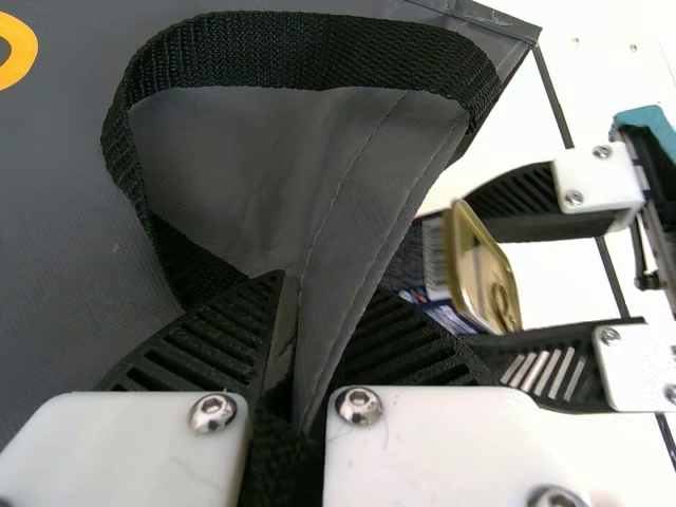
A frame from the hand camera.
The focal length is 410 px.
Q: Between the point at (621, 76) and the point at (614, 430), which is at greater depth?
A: the point at (621, 76)
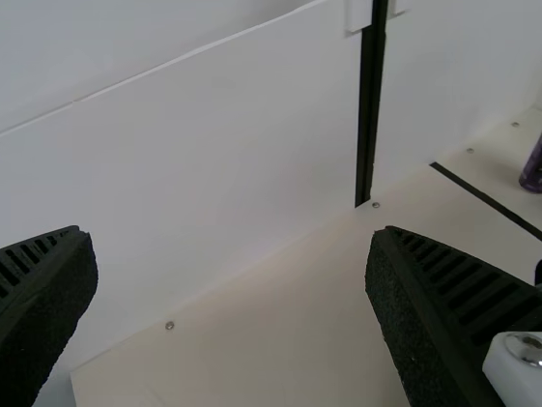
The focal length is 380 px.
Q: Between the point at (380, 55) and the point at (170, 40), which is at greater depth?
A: the point at (380, 55)
